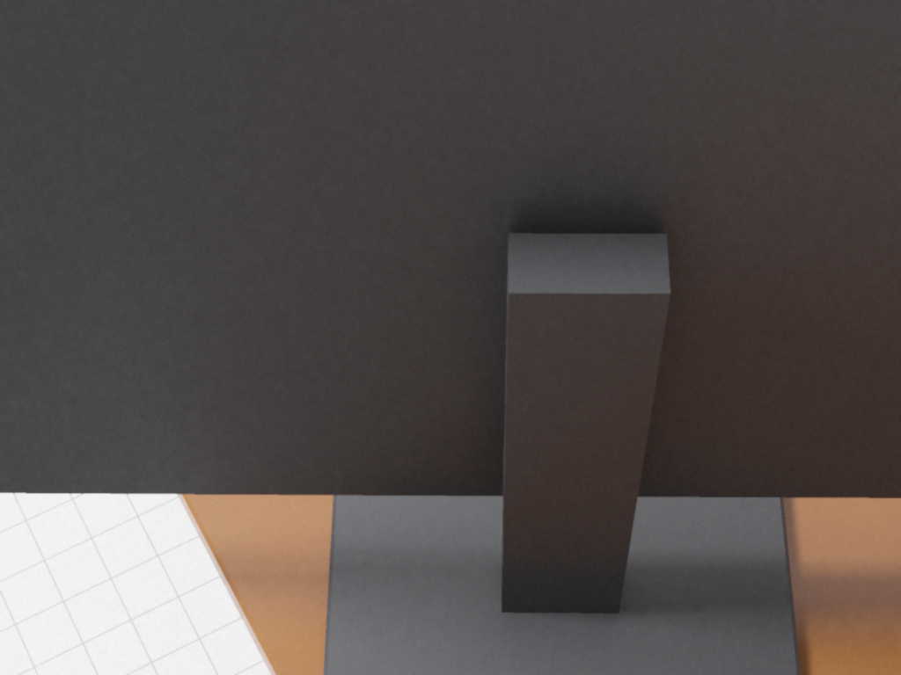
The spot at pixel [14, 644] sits 163.0 cm from the camera.
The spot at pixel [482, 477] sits 77.0 cm from the camera.
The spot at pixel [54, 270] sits 63.9 cm from the camera.
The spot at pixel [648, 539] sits 84.7 cm from the camera.
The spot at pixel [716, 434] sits 73.5 cm from the camera.
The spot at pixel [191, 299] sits 65.4 cm from the camera.
